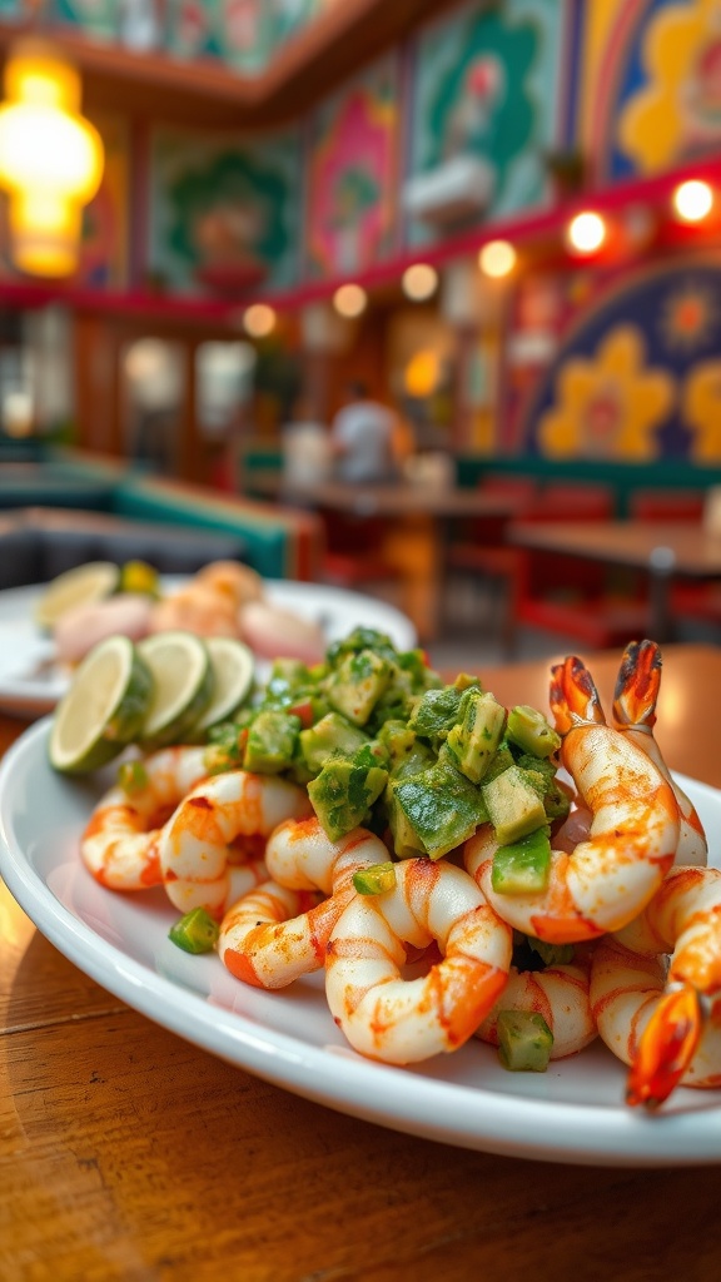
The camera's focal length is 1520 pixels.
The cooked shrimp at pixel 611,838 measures 4.5 cm across.
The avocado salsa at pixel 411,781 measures 10.8 cm across.
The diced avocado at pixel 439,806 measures 1.9 cm across.
